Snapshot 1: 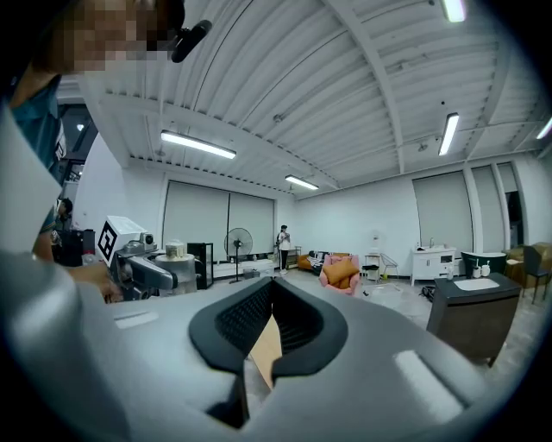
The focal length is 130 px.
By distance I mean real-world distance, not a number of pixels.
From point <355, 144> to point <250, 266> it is 4.26 metres.
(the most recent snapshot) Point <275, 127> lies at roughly 1.82 metres from the camera.
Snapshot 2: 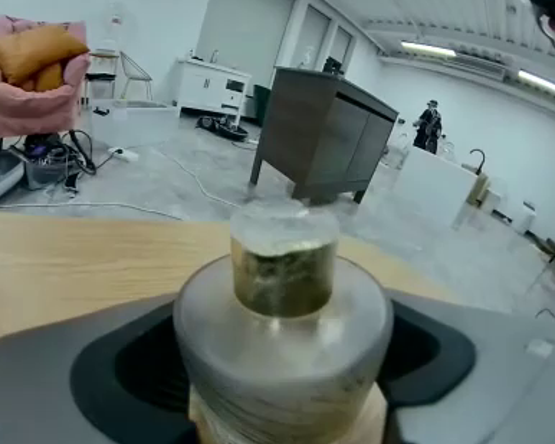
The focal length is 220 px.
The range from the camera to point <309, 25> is 3.32 metres.
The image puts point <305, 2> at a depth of 2.85 metres.
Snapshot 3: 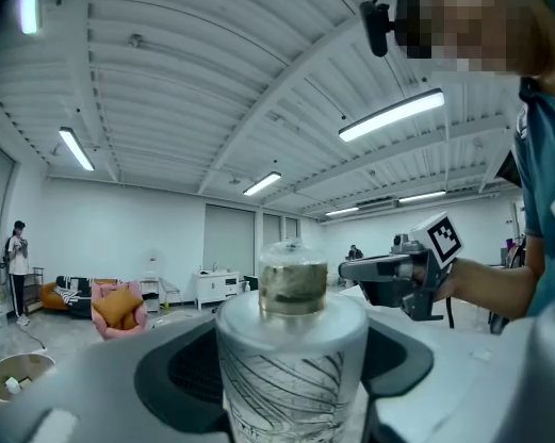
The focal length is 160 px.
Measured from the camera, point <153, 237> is 3.22 metres away.
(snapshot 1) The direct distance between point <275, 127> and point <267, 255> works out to 4.14 metres.
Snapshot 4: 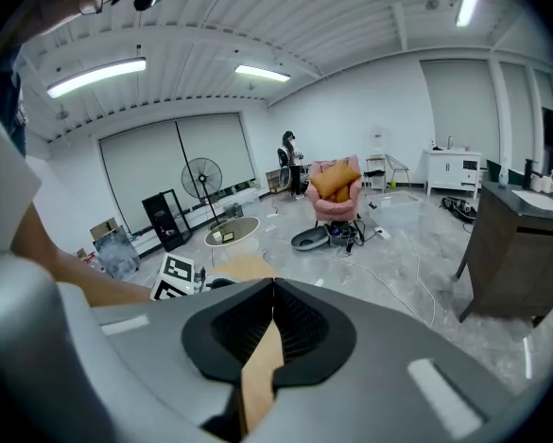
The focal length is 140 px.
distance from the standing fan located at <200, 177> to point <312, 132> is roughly 3.00 metres
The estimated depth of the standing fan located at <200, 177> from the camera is 2.58 metres.
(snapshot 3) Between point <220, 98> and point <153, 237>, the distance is 3.23 metres.
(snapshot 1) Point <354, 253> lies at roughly 3.53 metres from the camera.
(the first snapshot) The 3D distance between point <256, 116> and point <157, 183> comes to 3.02 metres.
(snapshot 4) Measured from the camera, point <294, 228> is 2.14 metres away.
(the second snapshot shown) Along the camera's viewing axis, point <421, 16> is 2.41 metres out.
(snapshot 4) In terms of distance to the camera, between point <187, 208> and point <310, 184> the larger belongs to point <187, 208>.
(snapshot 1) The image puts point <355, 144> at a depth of 2.09 metres.
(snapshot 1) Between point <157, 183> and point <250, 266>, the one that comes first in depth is point <157, 183>.
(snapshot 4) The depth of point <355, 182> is 1.46 metres.
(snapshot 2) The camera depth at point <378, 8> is 2.73 metres.
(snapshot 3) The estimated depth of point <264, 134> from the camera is 2.26 metres.
